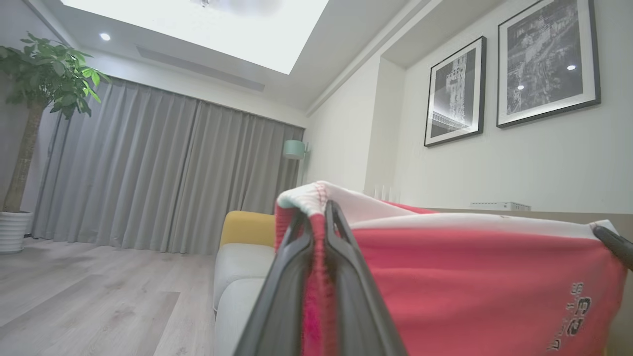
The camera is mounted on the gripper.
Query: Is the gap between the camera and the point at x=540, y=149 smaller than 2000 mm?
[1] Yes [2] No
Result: 1
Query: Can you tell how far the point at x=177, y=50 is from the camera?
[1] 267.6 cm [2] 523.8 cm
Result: 1
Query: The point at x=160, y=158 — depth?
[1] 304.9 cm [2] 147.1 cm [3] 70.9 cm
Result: 1
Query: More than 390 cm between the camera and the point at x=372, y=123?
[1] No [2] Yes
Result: 1
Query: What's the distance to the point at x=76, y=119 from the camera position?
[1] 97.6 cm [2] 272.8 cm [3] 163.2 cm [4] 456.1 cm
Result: 2
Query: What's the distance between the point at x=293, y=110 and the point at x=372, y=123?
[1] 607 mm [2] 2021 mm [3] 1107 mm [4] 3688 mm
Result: 2
